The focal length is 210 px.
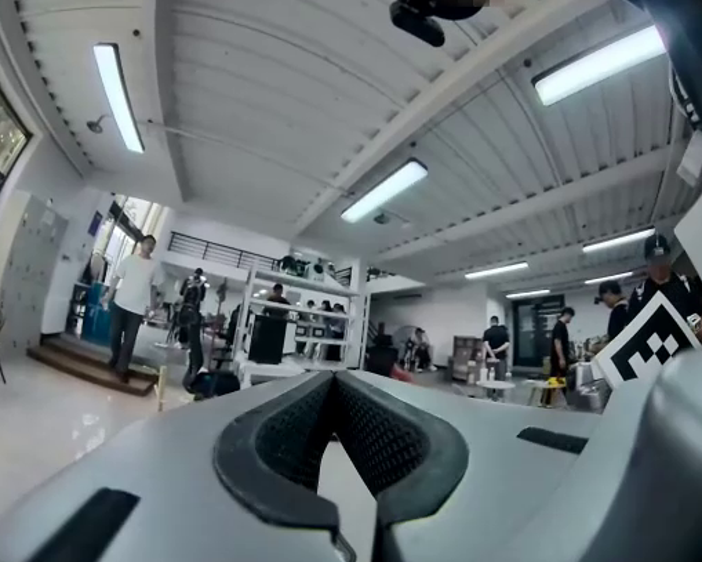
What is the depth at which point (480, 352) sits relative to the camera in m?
5.07

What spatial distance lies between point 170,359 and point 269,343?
2174 millimetres

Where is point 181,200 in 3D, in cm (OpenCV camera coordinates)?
(-249.2, -117.8, 235.9)

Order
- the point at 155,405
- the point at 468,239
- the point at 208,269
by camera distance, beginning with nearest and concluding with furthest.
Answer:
the point at 155,405, the point at 468,239, the point at 208,269

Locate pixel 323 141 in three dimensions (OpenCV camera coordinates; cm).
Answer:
(-23.0, -129.2, 168.3)

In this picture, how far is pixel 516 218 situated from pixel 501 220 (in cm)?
19.7

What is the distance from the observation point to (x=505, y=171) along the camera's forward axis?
5.811 feet

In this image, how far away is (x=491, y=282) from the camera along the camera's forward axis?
542.4cm

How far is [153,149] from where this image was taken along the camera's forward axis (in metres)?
1.51

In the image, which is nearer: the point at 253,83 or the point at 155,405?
the point at 253,83

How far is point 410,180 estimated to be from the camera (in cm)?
163.8

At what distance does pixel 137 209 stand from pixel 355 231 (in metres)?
6.42

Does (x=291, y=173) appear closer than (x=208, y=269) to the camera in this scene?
Yes

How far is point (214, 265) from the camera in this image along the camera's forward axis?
5613 millimetres

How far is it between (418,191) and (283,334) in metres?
2.19

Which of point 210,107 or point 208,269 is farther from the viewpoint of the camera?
point 208,269

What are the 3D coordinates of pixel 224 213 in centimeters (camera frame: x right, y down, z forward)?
(-198.8, -106.5, 281.7)

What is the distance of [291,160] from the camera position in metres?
1.93

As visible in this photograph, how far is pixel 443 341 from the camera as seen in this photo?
19.081 feet

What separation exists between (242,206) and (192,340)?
2124 mm

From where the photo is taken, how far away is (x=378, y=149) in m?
1.57

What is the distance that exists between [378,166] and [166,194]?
3024 mm

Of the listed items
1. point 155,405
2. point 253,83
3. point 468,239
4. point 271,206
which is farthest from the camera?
point 468,239
